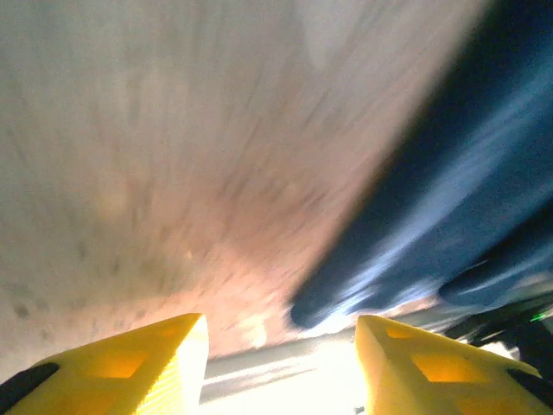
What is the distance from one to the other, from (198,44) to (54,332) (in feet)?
0.29

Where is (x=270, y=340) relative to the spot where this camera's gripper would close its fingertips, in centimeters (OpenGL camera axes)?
(-0.4, -3.1, -7.1)

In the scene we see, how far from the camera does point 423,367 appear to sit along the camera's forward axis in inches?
2.79

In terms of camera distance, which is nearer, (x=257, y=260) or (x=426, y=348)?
(x=426, y=348)

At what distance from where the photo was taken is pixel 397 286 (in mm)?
152

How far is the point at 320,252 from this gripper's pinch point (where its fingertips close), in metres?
0.03

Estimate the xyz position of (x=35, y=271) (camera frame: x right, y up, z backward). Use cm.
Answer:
(-5.1, -1.4, -7.0)

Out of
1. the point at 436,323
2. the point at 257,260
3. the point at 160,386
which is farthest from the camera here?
the point at 436,323

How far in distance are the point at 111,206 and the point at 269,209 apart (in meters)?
0.03

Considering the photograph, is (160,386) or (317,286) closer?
(160,386)

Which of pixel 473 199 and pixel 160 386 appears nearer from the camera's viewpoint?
pixel 160 386

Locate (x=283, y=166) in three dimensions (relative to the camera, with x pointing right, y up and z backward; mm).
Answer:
(2, 9, -71)

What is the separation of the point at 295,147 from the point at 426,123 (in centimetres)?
3.1

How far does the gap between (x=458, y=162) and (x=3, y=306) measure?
11.1cm

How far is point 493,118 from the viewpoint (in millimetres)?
70

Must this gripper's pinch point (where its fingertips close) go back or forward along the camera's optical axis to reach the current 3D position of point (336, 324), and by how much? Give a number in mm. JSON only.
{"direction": "forward", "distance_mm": 79}

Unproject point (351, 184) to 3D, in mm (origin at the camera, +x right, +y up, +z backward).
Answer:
(19, 6, -84)

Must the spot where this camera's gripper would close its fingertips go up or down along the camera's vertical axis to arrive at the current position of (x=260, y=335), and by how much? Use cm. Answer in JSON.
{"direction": "down", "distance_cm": 2.4}

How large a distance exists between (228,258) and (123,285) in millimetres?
28

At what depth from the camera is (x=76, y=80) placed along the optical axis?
4.4 cm

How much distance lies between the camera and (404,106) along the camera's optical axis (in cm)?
6.9

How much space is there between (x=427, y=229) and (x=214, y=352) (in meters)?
0.11

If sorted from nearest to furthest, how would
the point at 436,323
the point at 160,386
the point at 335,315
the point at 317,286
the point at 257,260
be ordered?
the point at 160,386, the point at 257,260, the point at 317,286, the point at 335,315, the point at 436,323

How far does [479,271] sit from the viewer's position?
0.524 feet

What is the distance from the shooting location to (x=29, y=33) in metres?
0.04

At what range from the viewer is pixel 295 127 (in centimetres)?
6.3

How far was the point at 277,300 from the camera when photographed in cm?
12.7
